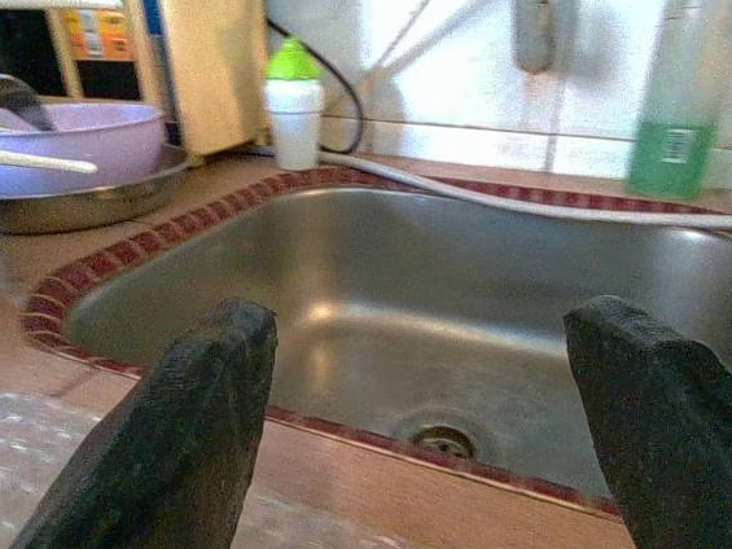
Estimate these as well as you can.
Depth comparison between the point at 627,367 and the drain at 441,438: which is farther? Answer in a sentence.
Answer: I'd go with the drain at 441,438.
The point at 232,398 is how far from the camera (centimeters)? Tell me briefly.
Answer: 7.7 cm.
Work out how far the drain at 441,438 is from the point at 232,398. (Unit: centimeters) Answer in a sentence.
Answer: It comes to 35.0 cm.
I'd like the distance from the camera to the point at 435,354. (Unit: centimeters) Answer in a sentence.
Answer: The camera is 48.4 cm from the point at 435,354.
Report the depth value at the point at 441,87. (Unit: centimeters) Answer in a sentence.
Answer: The point at 441,87 sits about 51.2 cm away.
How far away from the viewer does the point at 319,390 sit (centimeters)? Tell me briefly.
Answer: Close to 44.7 cm.
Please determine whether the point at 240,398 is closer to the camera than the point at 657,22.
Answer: yes
